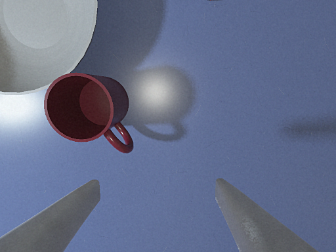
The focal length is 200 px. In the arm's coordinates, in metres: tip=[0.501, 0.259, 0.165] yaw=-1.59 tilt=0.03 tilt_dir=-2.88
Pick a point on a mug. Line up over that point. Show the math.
Mug: pixel (88, 109)
Going straight down, the gripper lands at: (163, 134)
Error right in the picture ≈ -0.103 m
Error up in the picture ≈ 0.038 m
Picture right, in the arm's axes = (cos(yaw), sin(yaw)) = (cos(-1.59), sin(-1.59)) = (-0.019, -1.000)
Picture up, in the arm's axes = (-sin(yaw), cos(yaw)) = (1.000, -0.019)
Move = error right × picture right + error up × picture up = -0.103 × (-0.019, -1.000) + 0.038 × (1.000, -0.019) = (0.040, 0.102) m
Target = tip + move = (0.501, 0.259) + (0.040, 0.102) = (0.541, 0.361) m
Distance to move = √(0.040² + 0.102²) = 0.110 m
Lined up before moving (within 0.02 m)? 0.110 ≥ 0.02, so no
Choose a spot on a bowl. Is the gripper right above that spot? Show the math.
Bowl: pixel (43, 41)
Going straight down, the gripper lands at: (163, 134)
Error right in the picture ≈ -0.152 m
Error up in the picture ≈ 0.126 m
Picture right, in the arm's axes = (cos(yaw), sin(yaw)) = (cos(-1.59), sin(-1.59)) = (-0.019, -1.000)
Picture up, in the arm's axes = (-sin(yaw), cos(yaw)) = (1.000, -0.019)
Move = error right × picture right + error up × picture up = -0.152 × (-0.019, -1.000) + 0.126 × (1.000, -0.019) = (0.129, 0.150) m
Target = tip + move = (0.501, 0.259) + (0.129, 0.150) = (0.630, 0.409) m
Distance to move = √(0.129² + 0.150²) = 0.198 m
Lined up (within 0.02 m)? 0.198 ≥ 0.02, so no
